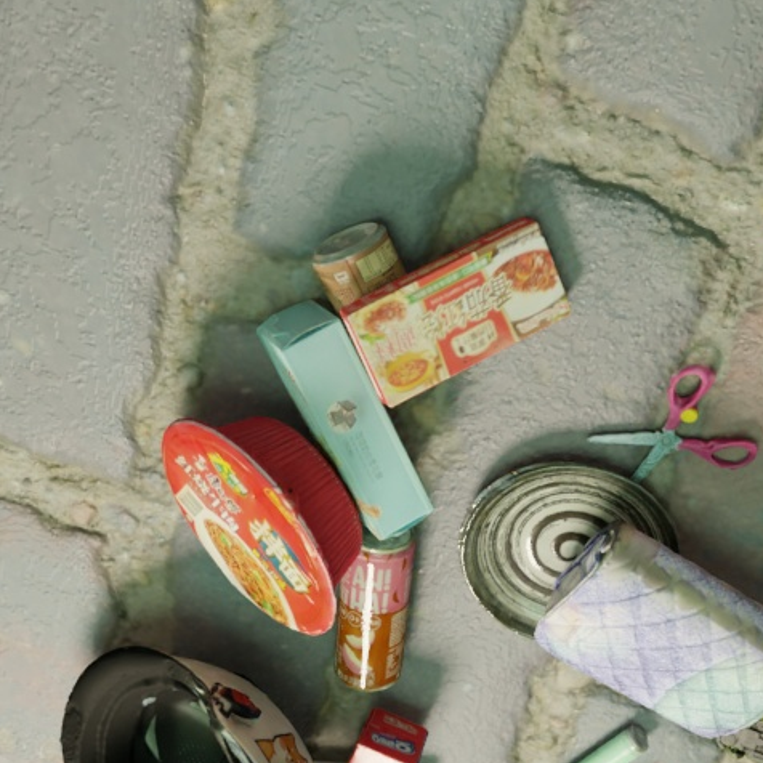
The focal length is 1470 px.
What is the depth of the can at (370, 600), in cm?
120.6
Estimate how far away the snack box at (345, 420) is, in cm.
109.6
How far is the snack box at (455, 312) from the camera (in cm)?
103.9
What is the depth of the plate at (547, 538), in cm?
118.6
